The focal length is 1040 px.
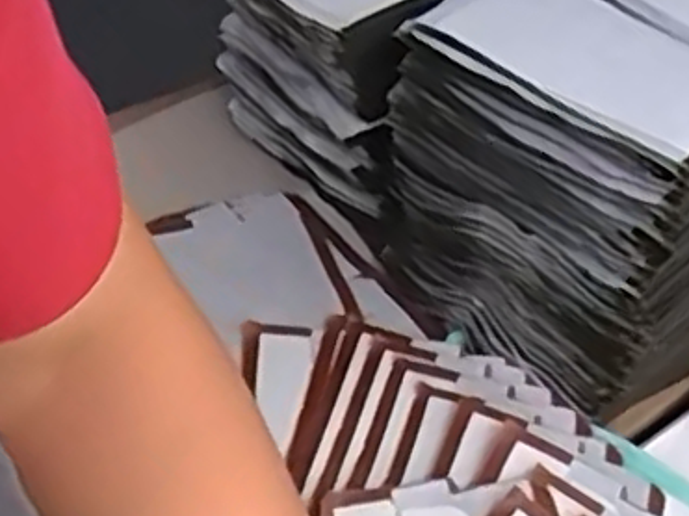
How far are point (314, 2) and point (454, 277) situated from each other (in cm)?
19.7

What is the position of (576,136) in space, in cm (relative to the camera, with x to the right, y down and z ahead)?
(11.9, -6.2, 52.5)

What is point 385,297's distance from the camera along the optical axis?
0.704 m

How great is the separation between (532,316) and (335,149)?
196mm

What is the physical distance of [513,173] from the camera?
0.564m

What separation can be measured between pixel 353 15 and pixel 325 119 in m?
0.084

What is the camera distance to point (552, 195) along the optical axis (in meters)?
0.550

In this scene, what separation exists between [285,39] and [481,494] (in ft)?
1.109

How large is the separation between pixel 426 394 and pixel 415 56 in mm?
203

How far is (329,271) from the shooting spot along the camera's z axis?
2.355 ft

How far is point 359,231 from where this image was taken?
0.760m

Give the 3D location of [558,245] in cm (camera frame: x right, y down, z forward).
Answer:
(11.6, -0.7, 55.8)

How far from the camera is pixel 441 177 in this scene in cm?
60.3

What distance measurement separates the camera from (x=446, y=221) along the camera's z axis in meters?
0.622

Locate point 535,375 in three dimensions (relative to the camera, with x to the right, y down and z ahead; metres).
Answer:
(0.116, 0.071, 0.628)

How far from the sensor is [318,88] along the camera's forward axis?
0.711 meters

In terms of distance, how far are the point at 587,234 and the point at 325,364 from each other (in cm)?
19.5

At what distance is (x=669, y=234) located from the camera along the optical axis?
0.504 meters
